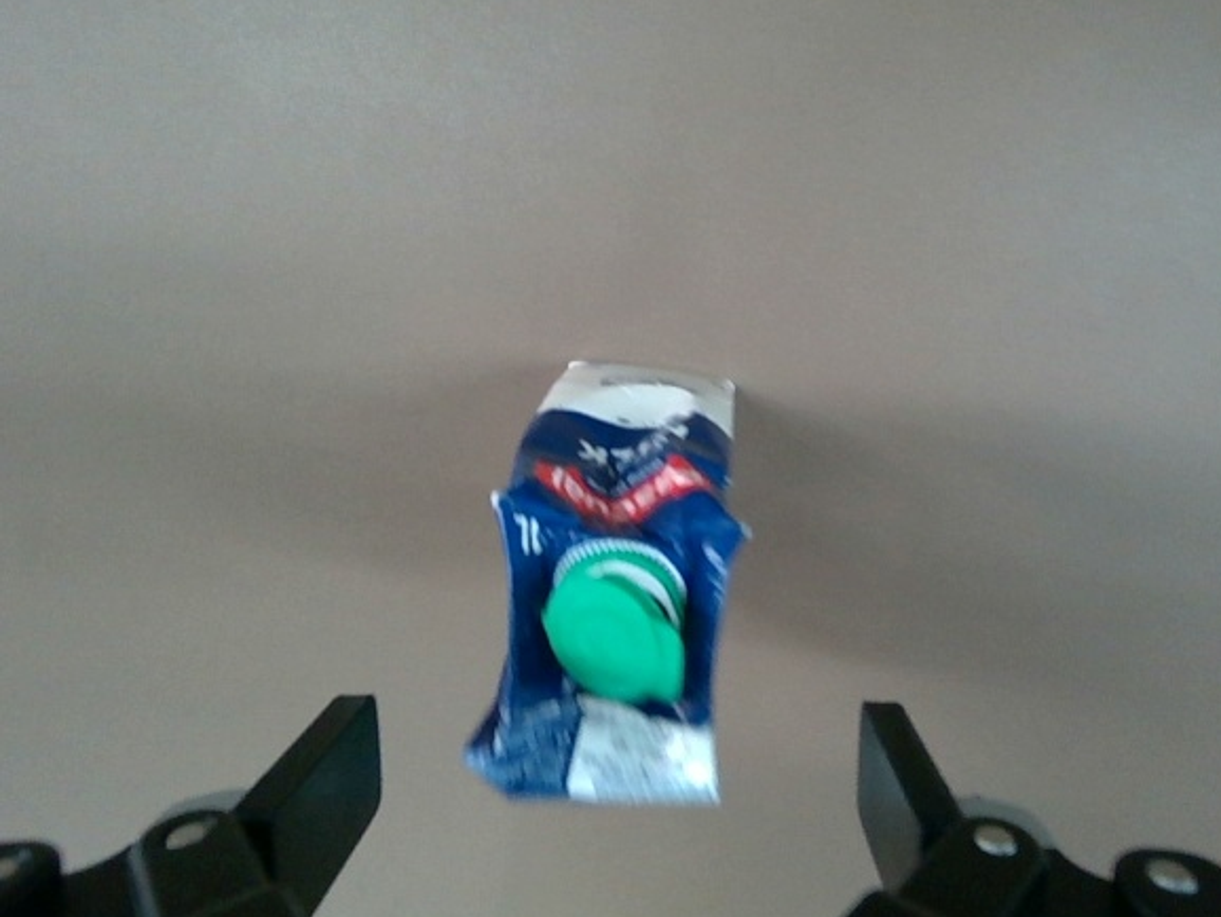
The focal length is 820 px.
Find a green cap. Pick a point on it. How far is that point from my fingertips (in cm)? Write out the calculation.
Where the fingertips would meet: pixel (627, 721), depth ≈ 16.4 cm
Green cap: pixel (617, 601), depth ≈ 17.6 cm
Ahead = object depth - fingertip depth = 17.6 - 16.4 = 1.2 cm
Right of the fingertips ≈ -0.3 cm
Down from the fingertips ≈ -2.2 cm
Distance = sqrt(ahead^2 + right^2 + down^2) = sqrt(1.2^2 + (-0.3)^2 + (-2.2)^2) = 2.5 cm
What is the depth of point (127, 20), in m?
0.343
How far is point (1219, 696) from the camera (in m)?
0.393
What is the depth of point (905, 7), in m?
0.331
